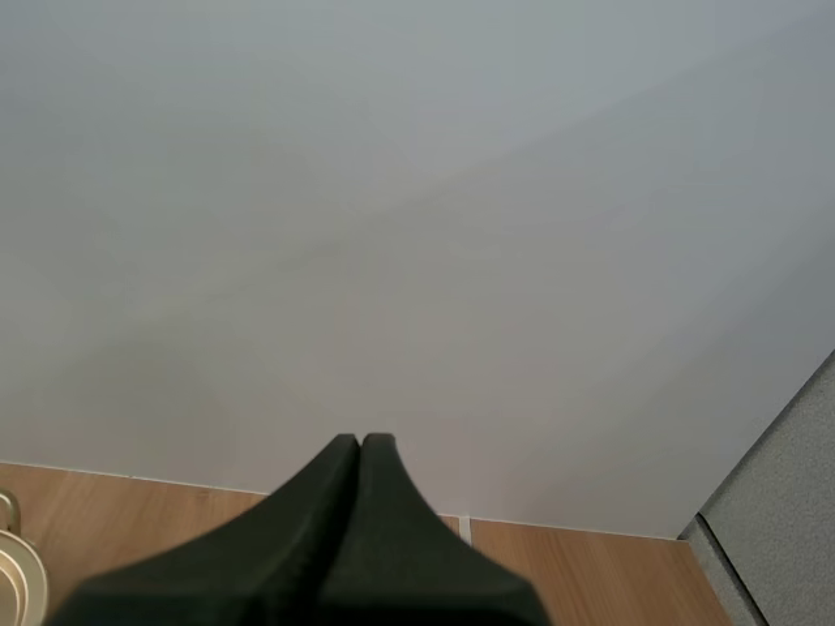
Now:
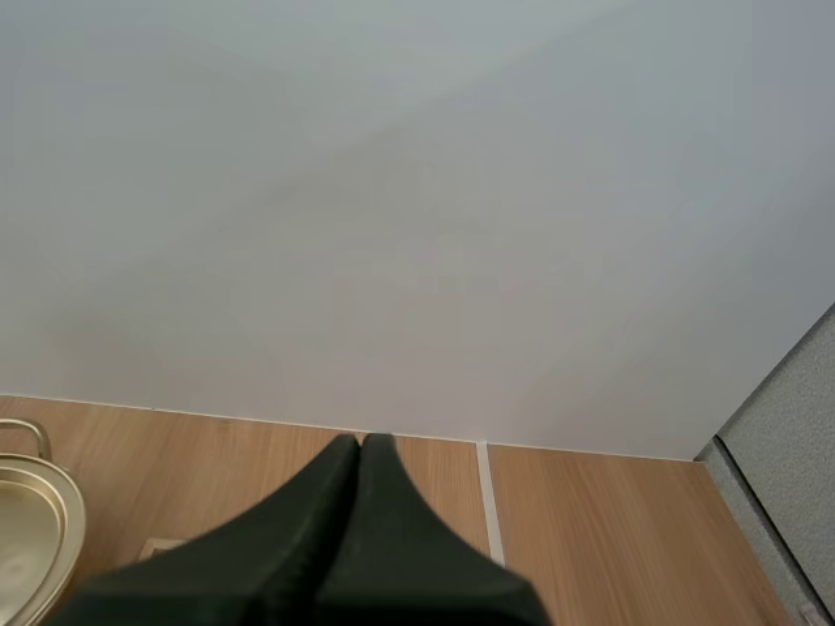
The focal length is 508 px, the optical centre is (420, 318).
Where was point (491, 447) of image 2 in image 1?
[474, 522]
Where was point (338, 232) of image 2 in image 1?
[327, 309]
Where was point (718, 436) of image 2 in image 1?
[700, 514]
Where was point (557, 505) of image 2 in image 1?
[540, 585]
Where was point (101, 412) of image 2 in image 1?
[76, 479]
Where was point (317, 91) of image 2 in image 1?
[313, 181]
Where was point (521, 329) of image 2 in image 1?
[503, 405]
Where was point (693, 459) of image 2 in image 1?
[677, 538]
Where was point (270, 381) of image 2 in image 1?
[253, 451]
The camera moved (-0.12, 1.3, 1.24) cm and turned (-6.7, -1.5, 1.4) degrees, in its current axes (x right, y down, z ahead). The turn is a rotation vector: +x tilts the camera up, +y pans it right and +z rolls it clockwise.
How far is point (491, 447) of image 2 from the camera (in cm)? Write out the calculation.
In image 1: (474, 522)
Lens distortion: small
With the camera's turn undone = (474, 522) rotated by (6.7, 1.5, -1.4) degrees = (489, 455)
Shift in y = 455 − 447 = 8 px, too small to triangulate
Depth ≈ 55.8 cm
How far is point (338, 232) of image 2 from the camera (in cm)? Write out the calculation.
In image 1: (327, 309)
Lens distortion: small
With the camera's turn undone = (327, 309) rotated by (6.7, 1.5, -1.4) degrees = (339, 251)
Shift in y = 251 − 232 = 19 px
Pixels from centre = 251 − 318 = -67 px
Depth = (focal length × move down − pixels from centre × move ahead) / shift = (508 × 1.3 − (-67) × 1.24) / 19 = (660.4 − (-83.08)) / 19 = 743.48 / 19 = 39.1 cm
